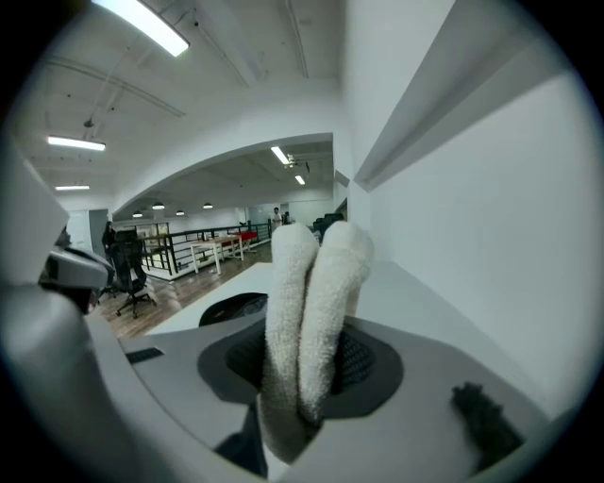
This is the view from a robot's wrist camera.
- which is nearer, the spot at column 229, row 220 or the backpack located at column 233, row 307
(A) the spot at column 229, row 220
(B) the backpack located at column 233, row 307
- B
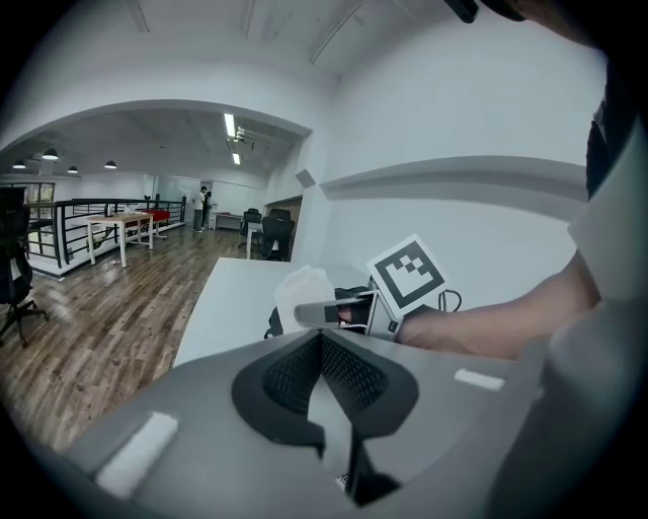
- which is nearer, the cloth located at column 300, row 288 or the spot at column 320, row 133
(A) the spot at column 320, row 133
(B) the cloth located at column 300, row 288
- B
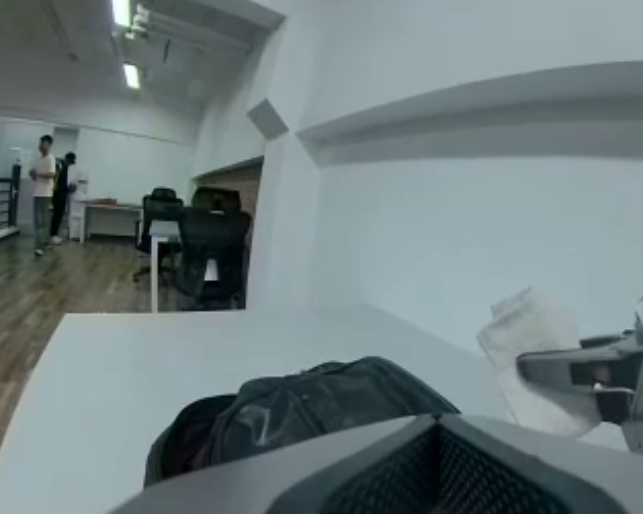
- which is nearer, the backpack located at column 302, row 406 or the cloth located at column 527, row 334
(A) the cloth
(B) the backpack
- A
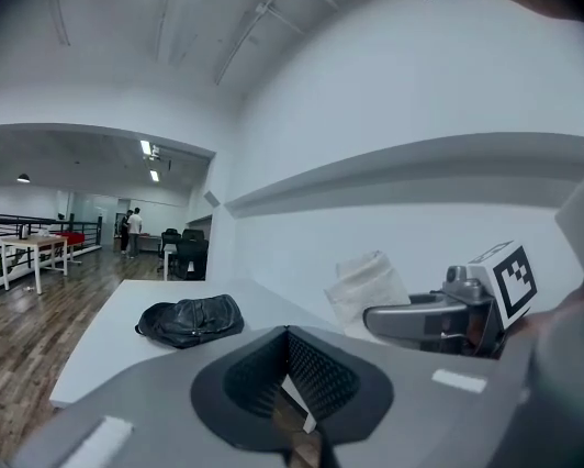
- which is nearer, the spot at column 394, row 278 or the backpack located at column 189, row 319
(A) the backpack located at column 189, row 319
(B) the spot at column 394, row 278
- B
